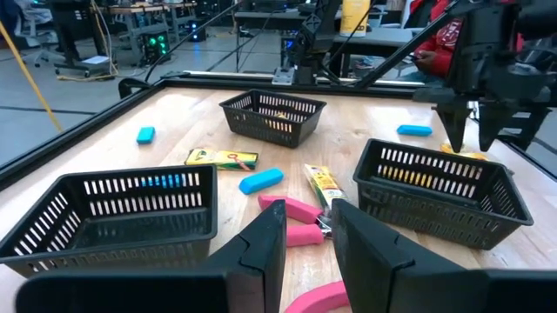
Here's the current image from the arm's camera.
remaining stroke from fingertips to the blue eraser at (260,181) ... 9.3 inches
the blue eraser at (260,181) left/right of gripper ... left
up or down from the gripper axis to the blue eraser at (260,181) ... down
